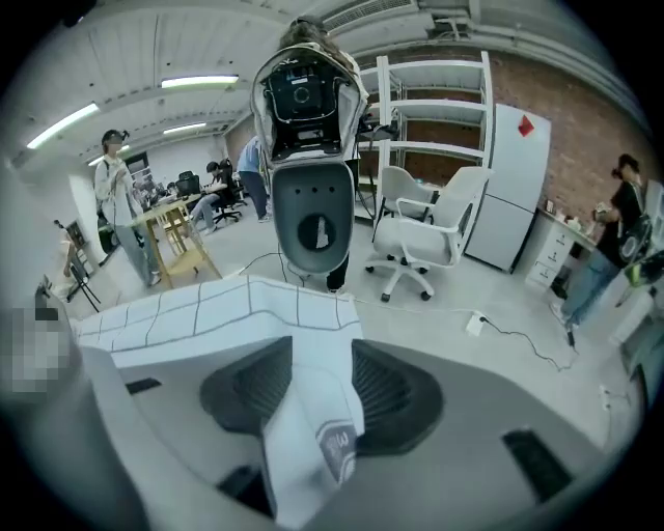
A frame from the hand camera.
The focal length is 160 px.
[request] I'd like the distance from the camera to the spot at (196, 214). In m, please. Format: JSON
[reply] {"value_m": 2.006}
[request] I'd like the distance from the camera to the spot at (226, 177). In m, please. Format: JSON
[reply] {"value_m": 2.160}
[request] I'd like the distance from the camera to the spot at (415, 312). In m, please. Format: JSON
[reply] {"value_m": 0.863}
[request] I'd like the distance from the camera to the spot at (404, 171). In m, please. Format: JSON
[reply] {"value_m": 0.916}
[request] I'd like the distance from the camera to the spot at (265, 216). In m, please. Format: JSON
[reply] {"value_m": 2.478}
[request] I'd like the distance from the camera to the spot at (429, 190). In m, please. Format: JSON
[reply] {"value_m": 0.971}
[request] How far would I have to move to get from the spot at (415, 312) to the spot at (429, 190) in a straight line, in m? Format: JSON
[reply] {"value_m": 0.887}
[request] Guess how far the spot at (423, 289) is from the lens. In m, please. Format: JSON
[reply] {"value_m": 1.005}
